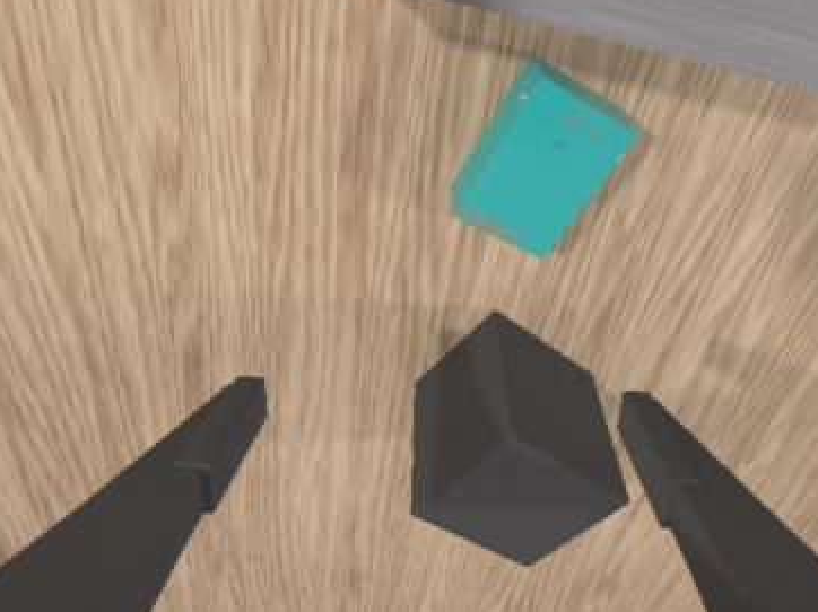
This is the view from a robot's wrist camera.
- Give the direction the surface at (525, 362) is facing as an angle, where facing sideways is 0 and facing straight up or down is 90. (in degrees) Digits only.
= 0
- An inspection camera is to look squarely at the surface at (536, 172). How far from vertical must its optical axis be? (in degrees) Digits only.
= 0
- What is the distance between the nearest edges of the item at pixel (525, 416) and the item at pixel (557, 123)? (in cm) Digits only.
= 4.8
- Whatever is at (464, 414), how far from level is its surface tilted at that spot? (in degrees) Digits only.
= 90
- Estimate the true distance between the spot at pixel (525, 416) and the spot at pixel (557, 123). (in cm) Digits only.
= 11.5
